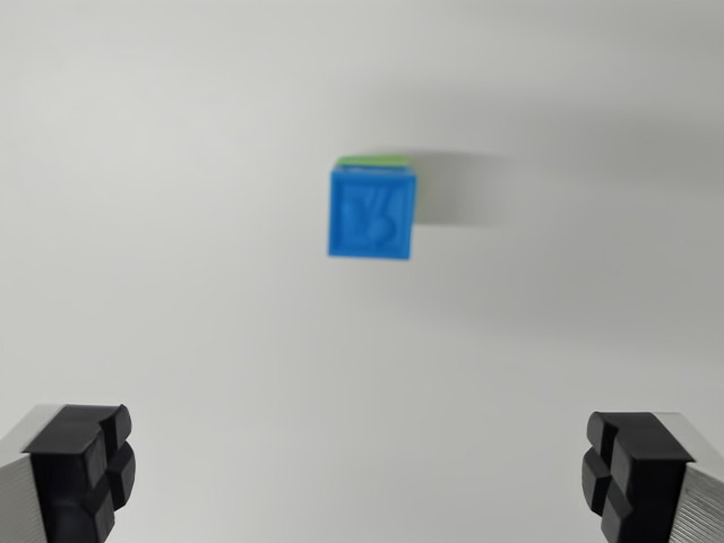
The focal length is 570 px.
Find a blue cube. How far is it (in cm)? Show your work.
Location: (373, 197)
Opposite edges: (331, 209), (413, 212)
Apparent span = √((413 − 331)² + (212 − 209)²) = 82 px
True span ≈ 5.2 cm
Depth = focal length × true span / apparent span = 570 × 5.2 / 82 = 36.1 cm
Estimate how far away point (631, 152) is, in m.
0.454
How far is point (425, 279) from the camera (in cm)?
48.5
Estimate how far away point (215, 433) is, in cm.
52.7
